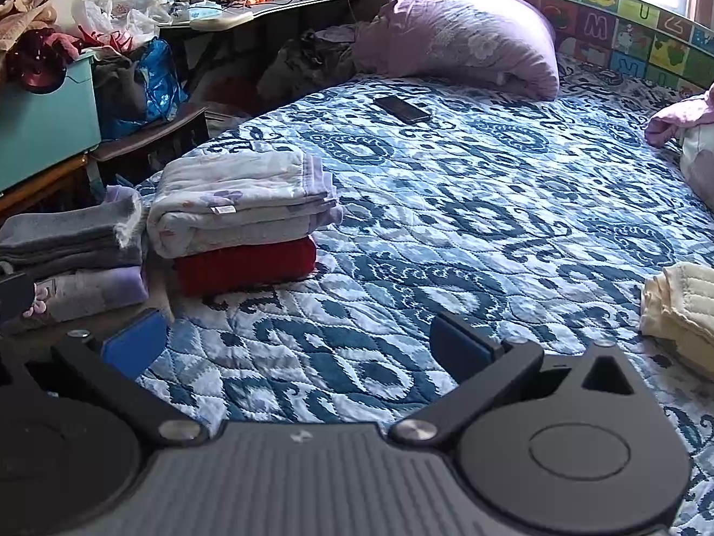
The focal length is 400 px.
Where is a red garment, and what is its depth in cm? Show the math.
Pixel: (247, 266)
Opposite edges: (179, 278), (316, 254)
Size in the image = √((316 - 179)² + (278 - 254)²) = 139 px
Real size ≈ 17.8 cm
Distance = focal length · real size / size in the image = 400 · 17.8 / 139 = 51.2 cm
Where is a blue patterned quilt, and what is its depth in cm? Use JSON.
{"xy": [518, 216], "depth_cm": 61.7}
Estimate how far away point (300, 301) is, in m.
0.500
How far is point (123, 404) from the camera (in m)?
0.062
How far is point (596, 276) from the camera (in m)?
0.481
